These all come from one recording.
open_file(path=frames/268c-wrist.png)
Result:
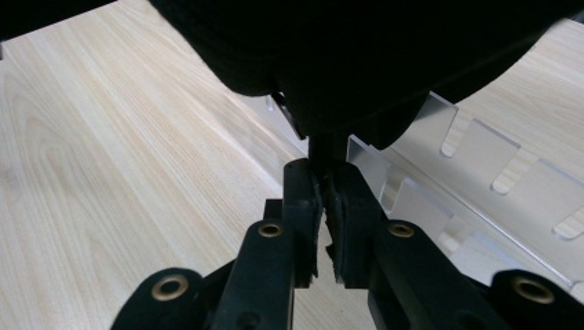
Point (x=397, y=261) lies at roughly six centimetres from the camera.
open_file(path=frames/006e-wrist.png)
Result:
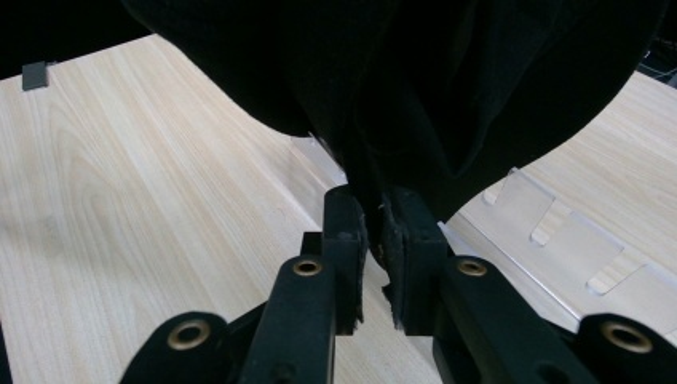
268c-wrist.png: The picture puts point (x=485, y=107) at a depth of twenty-eight centimetres.
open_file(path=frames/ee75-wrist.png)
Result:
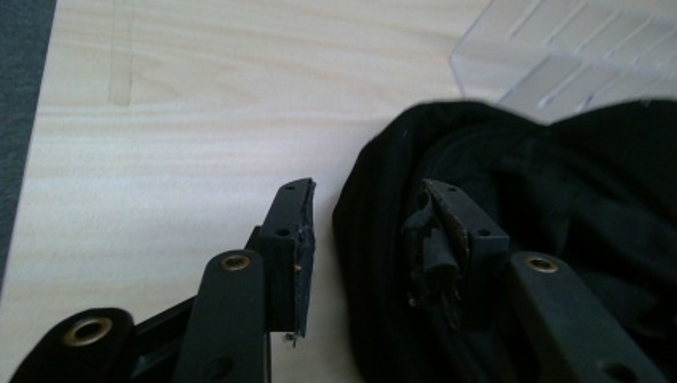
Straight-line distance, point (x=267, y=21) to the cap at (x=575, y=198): twenty-one centimetres.
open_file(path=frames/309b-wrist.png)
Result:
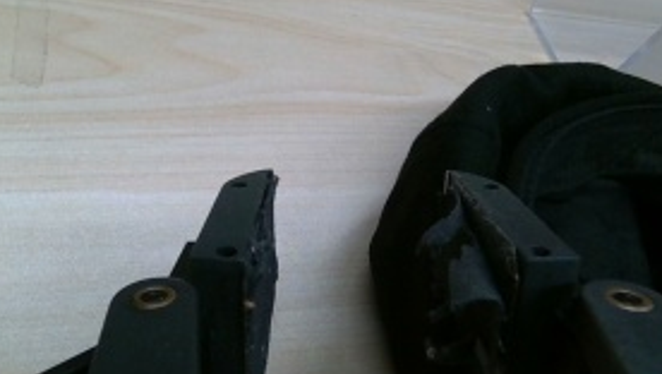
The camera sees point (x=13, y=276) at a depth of thirteen centimetres.
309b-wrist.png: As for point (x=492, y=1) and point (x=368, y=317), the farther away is point (x=492, y=1).
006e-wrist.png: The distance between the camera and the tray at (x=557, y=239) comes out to twenty-one centimetres.
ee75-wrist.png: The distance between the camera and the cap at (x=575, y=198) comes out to eighteen centimetres.
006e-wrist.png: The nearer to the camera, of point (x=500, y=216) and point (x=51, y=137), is point (x=500, y=216).
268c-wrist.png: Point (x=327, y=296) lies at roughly nineteen centimetres from the camera.
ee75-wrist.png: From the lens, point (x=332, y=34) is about twenty-five centimetres away.
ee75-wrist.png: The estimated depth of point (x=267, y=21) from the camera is twenty-three centimetres.
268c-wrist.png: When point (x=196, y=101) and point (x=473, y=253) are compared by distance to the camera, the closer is point (x=473, y=253).
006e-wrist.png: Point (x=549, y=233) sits twenty-three centimetres from the camera.
